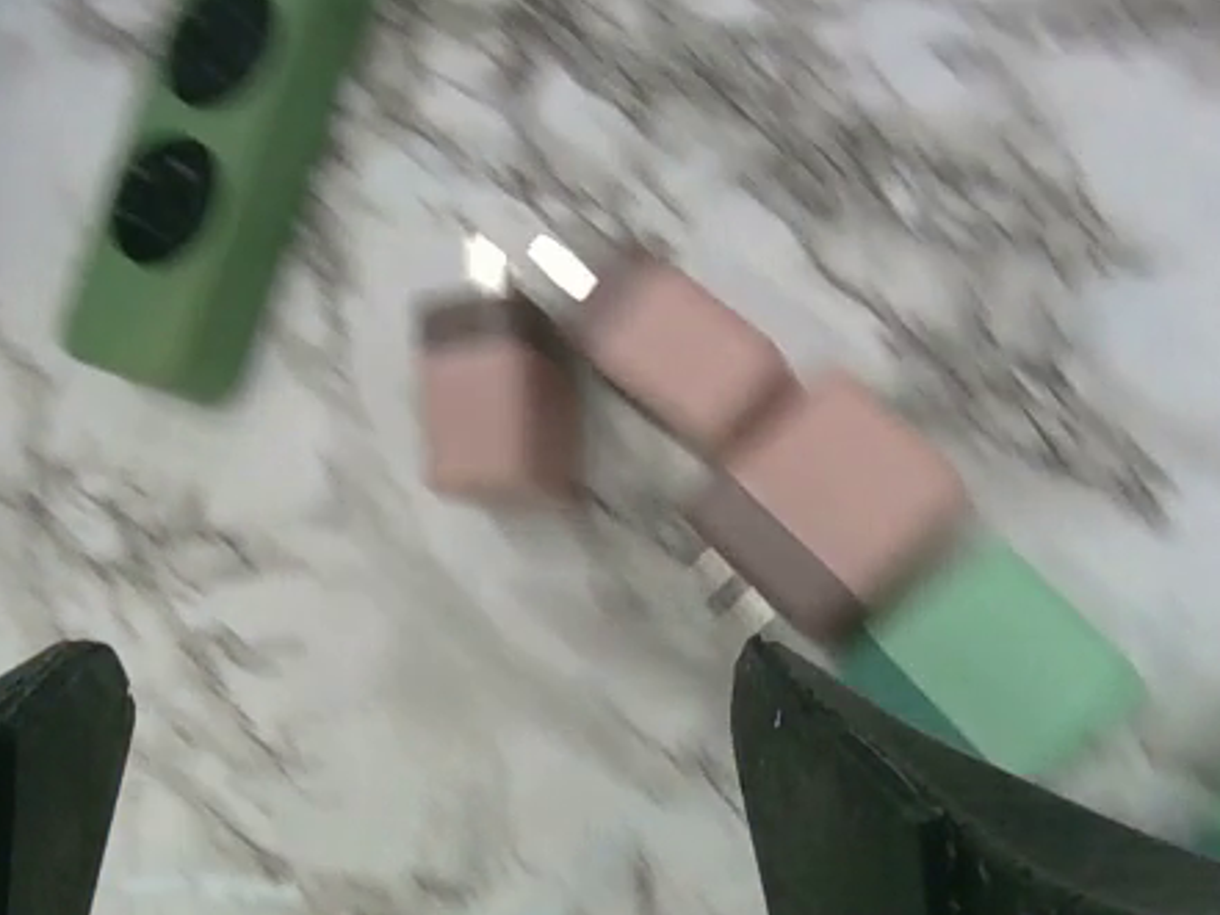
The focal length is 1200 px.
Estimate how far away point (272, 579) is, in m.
0.328
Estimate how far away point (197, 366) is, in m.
0.320
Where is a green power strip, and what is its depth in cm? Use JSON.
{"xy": [195, 230], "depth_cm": 31.4}
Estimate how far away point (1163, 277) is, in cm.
25.3
